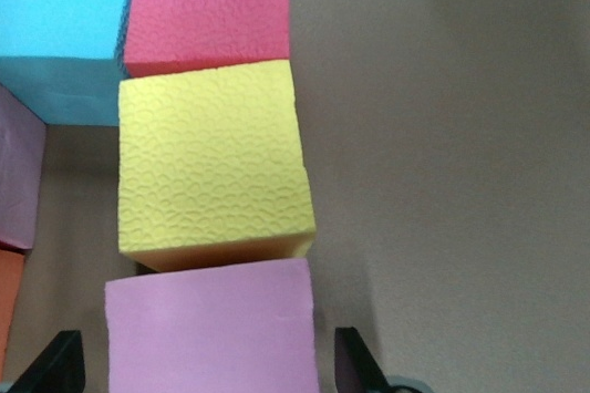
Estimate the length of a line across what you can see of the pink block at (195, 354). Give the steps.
Real size ≈ 5.7 cm
Opposite edges: (109, 354), (314, 354)
Size in the image = 314 − 109 = 205 px
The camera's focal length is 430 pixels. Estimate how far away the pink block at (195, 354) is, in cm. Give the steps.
Distance = focal length × real size / size in the image = 430 × 5.7 / 205 = 12.0 cm
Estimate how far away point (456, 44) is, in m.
0.213
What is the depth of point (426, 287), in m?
0.176
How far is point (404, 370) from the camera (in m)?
0.166
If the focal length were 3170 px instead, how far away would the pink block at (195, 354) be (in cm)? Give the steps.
Distance = focal length × real size / size in the image = 3170 × 5.7 / 205 = 88.1 cm
